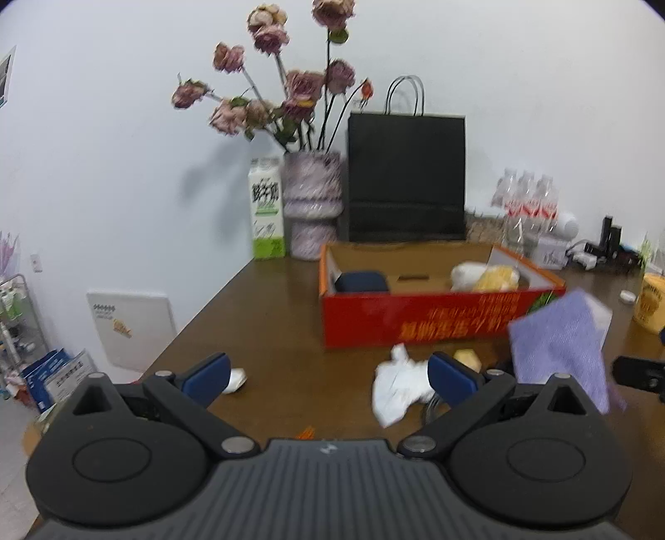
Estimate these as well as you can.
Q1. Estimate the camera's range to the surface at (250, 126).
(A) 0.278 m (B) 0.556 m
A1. B

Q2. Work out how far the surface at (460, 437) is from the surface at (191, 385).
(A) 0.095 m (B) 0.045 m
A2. A

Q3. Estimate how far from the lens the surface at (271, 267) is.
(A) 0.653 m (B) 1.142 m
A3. A

